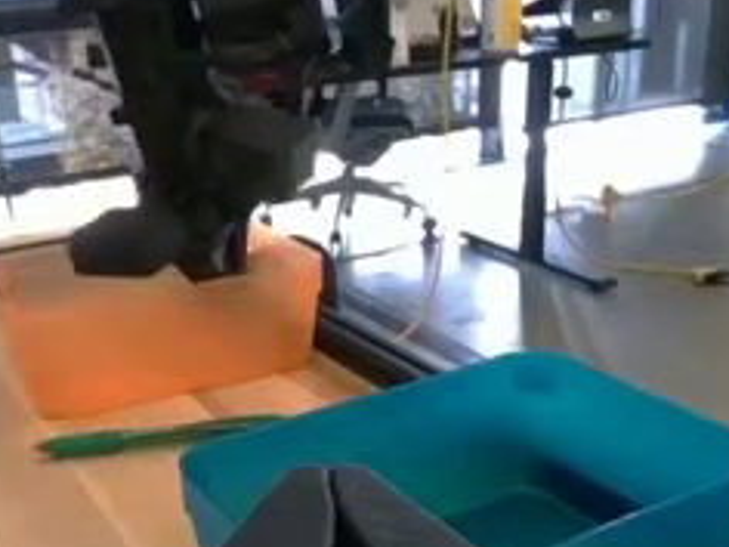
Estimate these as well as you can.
Along the camera's viewing axis, the spot at (332, 29) is 23.5 inches out.
Looking through the camera, the spot at (236, 183) is about 24.0 inches away.
The camera sees the spot at (721, 245) at a depth of 146.8 inches.
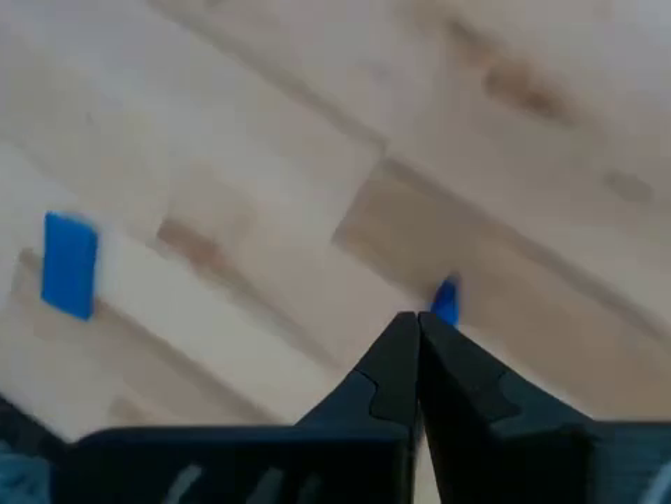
Along the camera's viewing axis, the spot at (441, 151) is 6.0 inches out.
Looking through the camera, the spot at (273, 364) is about 7.9 inches away.
The camera sees the spot at (231, 403) at a depth of 8.4 inches.
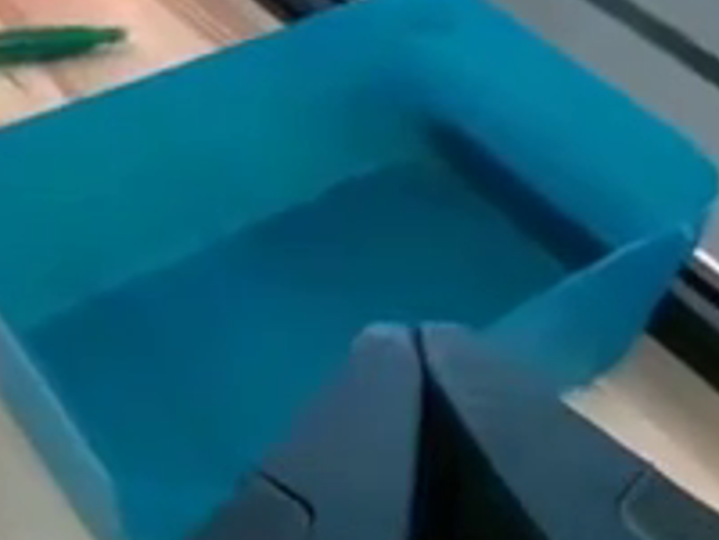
Along the camera's viewing axis, the spot at (656, 239) is 11.5 inches out.
Looking through the camera, the spot at (350, 412) is about 3.3 inches away.
The camera sees the spot at (73, 45) at a depth of 17.0 inches.
